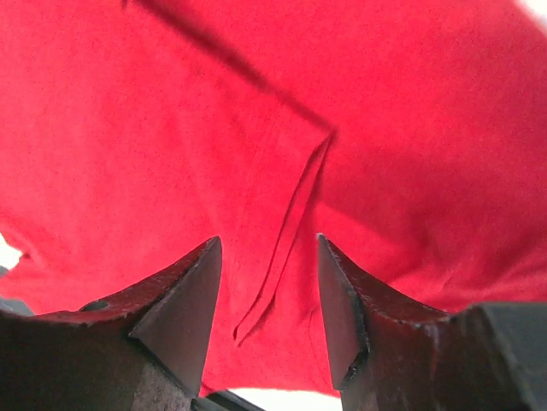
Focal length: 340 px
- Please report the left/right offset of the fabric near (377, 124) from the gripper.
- 4.9 centimetres right
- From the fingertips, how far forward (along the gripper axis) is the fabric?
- 4.4 centimetres
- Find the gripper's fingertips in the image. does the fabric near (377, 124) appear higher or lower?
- higher
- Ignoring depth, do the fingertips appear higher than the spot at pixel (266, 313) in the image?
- yes
